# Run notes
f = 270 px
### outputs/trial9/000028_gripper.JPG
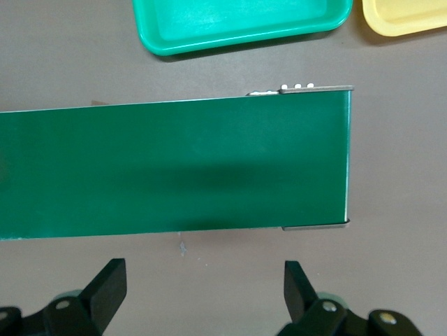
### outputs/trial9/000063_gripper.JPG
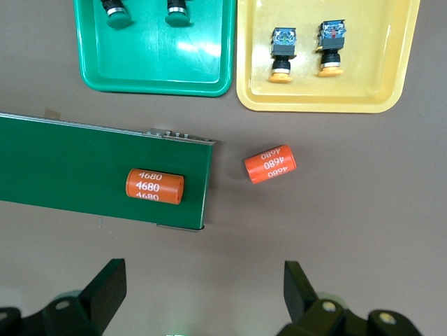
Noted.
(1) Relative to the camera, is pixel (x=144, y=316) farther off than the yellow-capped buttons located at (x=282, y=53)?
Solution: Yes.
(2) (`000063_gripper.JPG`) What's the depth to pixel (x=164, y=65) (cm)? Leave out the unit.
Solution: 45.8
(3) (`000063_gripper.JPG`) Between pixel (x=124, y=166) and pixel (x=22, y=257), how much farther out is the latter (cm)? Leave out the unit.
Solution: 14.3
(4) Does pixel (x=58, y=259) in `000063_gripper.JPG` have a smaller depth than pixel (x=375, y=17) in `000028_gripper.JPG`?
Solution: No.
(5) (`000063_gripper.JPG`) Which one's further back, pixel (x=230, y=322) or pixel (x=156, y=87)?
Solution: pixel (x=230, y=322)
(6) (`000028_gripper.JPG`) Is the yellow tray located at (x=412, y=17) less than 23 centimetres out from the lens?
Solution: No.
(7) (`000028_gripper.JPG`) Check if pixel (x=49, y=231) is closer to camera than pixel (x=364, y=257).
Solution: Yes.
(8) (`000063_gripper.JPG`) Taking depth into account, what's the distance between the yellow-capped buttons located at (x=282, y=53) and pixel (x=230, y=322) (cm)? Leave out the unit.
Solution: 56.3
